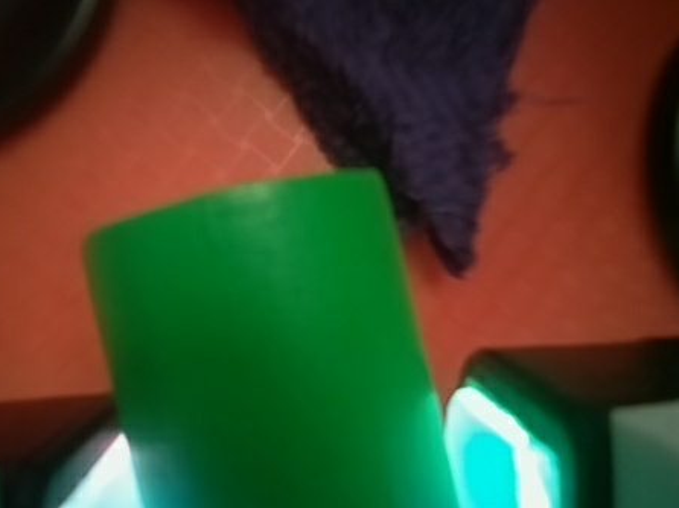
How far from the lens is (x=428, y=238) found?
0.111m

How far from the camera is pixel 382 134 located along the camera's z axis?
0.096 meters

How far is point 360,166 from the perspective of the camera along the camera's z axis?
0.342ft

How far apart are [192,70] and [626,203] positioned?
105 millimetres

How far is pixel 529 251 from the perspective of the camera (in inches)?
4.64

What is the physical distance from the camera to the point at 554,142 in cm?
11.8

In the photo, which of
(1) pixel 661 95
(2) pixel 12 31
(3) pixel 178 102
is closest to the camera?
(2) pixel 12 31

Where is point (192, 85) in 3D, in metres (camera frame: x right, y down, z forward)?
(-0.031, -0.035, 0.103)

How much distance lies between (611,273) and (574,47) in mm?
54

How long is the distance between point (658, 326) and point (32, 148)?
5.91 inches

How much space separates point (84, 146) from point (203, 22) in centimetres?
3.6

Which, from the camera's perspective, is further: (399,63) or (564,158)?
(564,158)

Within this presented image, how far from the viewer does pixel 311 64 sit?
96 mm

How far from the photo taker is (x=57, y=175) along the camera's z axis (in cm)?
9.9

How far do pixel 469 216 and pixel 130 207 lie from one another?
0.225ft

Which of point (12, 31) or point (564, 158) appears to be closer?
point (12, 31)

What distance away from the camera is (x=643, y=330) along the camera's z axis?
0.408 ft

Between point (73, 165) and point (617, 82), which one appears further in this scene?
point (617, 82)

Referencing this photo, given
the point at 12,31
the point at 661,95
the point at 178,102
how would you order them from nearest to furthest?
the point at 12,31, the point at 178,102, the point at 661,95

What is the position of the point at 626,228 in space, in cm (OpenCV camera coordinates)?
(6.9, -0.6, 12.3)

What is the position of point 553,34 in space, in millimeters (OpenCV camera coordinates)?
(50, -52, 118)

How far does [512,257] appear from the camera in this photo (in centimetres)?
11.7
